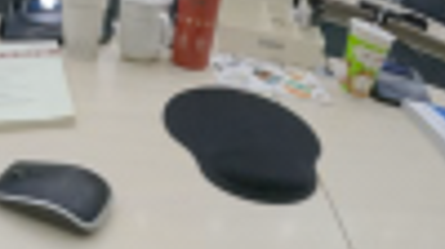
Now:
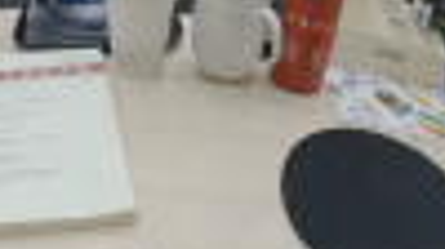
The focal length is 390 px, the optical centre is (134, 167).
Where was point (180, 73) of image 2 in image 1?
[110, 56]
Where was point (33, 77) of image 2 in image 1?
[12, 57]
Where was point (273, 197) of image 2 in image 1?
[157, 117]
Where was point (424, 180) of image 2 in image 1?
[272, 115]
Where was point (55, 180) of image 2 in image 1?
[31, 104]
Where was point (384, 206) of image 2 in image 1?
[233, 124]
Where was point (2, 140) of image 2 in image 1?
out of view
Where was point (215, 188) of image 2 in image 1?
[123, 112]
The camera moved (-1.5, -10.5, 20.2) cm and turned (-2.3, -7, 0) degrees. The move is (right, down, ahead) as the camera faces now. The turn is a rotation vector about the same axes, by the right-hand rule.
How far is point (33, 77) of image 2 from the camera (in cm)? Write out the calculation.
Same point in image 1: (12, 57)
Lens distortion: too large to triangulate
Depth by eye ≈ 38.0 cm
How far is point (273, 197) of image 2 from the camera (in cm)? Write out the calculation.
Same point in image 1: (157, 117)
Lens distortion: too large to triangulate
Depth by eye ≈ 27.5 cm
